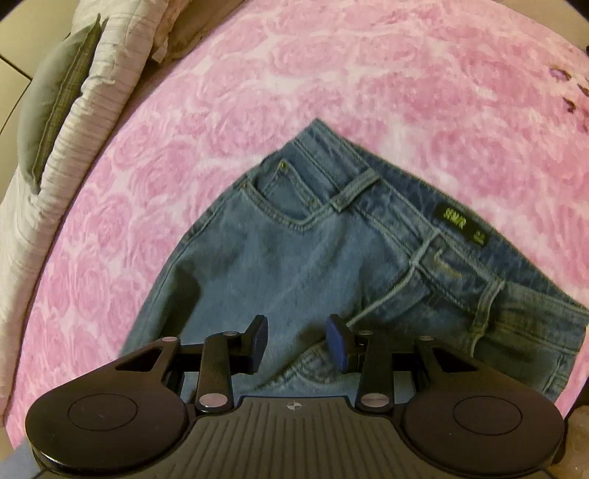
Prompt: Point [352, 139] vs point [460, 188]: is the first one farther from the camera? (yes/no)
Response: Yes.

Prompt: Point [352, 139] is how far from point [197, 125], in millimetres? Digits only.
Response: 216

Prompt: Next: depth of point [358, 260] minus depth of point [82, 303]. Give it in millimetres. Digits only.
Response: -132

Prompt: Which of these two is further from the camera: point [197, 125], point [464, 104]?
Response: point [197, 125]

